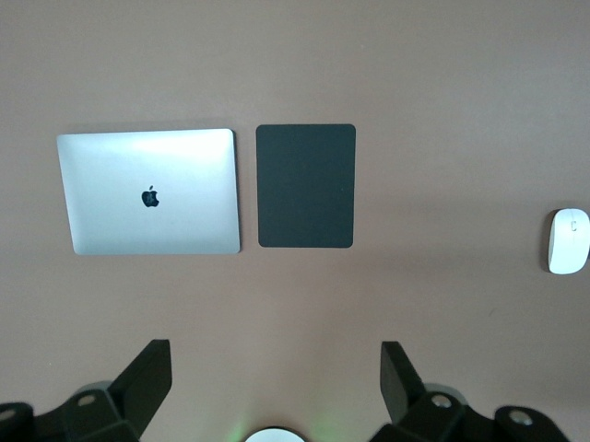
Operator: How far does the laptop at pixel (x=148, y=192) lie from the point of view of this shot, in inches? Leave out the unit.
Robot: 24.1
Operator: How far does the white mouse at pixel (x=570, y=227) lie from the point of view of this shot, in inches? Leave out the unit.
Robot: 22.7
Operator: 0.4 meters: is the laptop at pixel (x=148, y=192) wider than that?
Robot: no
